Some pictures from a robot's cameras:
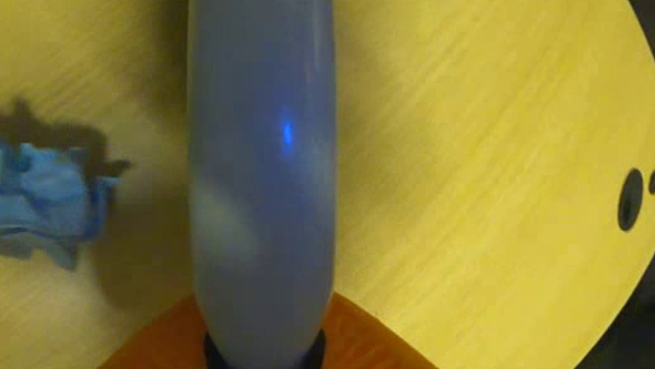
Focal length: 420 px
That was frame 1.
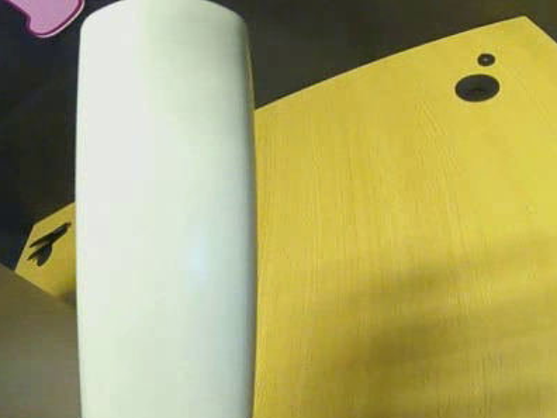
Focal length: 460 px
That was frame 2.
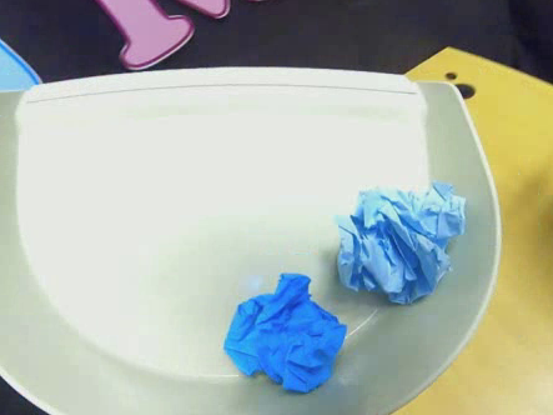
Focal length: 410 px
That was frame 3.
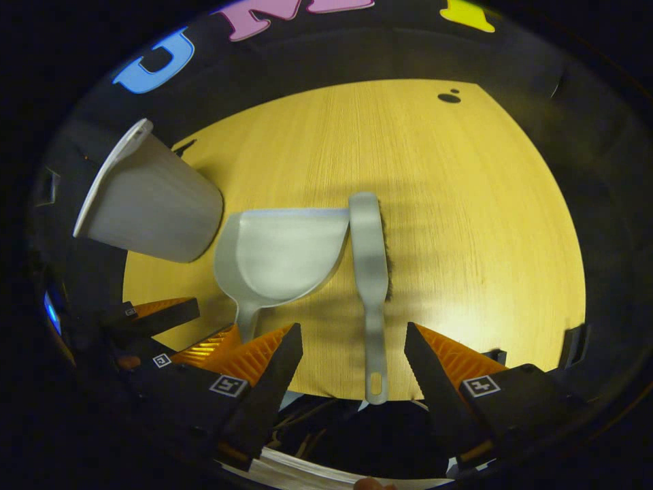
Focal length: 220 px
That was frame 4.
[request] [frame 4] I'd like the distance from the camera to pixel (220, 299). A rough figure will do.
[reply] 31 cm
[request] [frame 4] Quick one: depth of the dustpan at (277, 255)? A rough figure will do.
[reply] 30 cm
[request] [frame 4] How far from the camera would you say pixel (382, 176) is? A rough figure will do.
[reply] 29 cm
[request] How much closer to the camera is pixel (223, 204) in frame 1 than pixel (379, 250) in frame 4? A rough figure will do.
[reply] 14 cm
